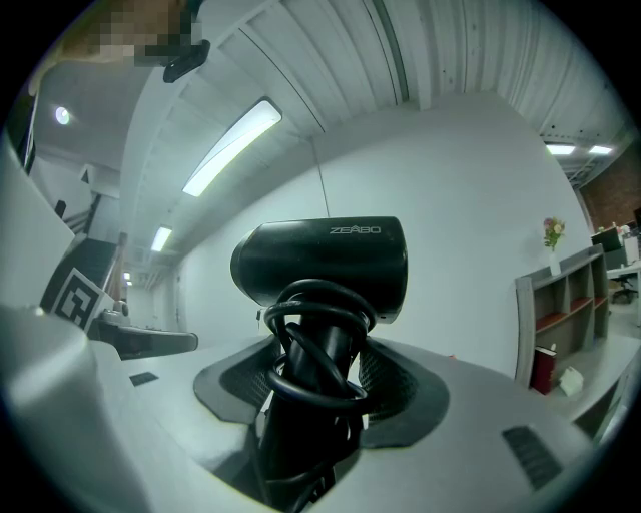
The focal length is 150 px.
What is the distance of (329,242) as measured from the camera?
0.096 metres

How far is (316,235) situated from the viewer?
0.099 meters

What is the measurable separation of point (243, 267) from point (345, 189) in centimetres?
101.5

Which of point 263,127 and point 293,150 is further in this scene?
point 293,150

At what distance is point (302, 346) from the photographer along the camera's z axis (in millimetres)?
76

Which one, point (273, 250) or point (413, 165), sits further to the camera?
point (413, 165)

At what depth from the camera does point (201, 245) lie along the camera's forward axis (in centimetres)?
199.3

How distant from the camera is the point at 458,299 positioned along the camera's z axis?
0.588 metres

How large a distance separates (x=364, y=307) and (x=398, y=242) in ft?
0.144

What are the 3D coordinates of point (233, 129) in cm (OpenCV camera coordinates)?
(-56.6, -82.9, 71.9)

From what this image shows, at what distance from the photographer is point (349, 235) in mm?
95

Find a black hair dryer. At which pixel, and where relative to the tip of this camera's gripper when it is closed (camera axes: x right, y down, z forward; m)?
[321,260], offset (0.007, -0.052, -0.012)

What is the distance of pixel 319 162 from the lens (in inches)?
43.90

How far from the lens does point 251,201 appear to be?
1.475 metres

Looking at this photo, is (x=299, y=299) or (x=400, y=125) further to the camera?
(x=400, y=125)

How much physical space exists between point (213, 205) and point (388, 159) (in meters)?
2.228

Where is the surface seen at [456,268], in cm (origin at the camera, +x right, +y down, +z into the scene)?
(67.7, 5.0, 61.4)

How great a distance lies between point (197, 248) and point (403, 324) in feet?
9.352
